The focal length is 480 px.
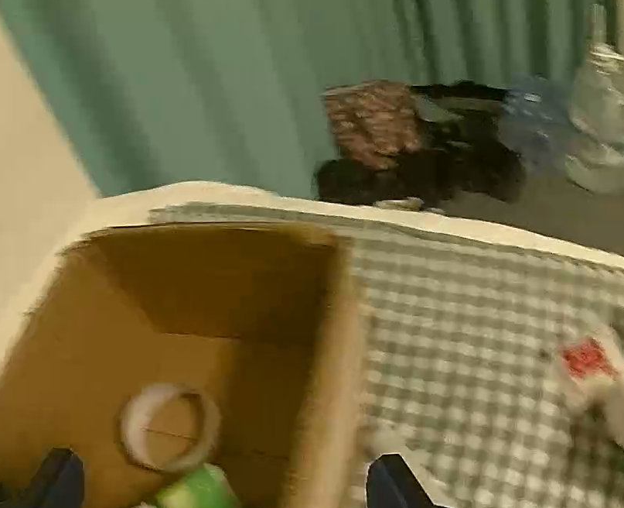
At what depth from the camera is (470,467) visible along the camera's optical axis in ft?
0.948

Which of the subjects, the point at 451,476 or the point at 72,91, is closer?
the point at 451,476

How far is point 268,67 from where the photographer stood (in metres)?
0.990

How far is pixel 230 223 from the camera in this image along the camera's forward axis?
0.977 ft

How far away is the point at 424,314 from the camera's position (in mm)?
382

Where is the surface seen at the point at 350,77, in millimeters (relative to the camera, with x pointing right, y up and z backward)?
(139, 567, -1456)

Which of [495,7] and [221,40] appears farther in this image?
[495,7]

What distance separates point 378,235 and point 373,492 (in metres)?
0.356

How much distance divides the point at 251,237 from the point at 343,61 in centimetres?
125.8

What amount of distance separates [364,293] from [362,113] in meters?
1.131

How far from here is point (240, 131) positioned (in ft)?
3.046

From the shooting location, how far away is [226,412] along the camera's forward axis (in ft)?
1.152

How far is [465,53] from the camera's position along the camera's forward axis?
5.574 feet

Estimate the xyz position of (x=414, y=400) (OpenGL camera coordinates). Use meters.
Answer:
(0.078, -0.105, -0.334)

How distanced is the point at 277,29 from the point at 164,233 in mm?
876

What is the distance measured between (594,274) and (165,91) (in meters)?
0.676

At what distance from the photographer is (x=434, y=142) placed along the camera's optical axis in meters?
1.451

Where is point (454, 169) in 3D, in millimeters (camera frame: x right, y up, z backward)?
(410, 248, -1311)

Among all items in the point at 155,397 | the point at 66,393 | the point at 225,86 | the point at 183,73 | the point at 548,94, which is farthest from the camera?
the point at 548,94

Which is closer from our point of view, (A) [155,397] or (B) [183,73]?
(A) [155,397]

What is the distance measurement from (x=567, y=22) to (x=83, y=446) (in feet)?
6.107

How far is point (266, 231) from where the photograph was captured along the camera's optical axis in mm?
290

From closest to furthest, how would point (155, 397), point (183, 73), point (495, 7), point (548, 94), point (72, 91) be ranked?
point (155, 397), point (72, 91), point (183, 73), point (548, 94), point (495, 7)
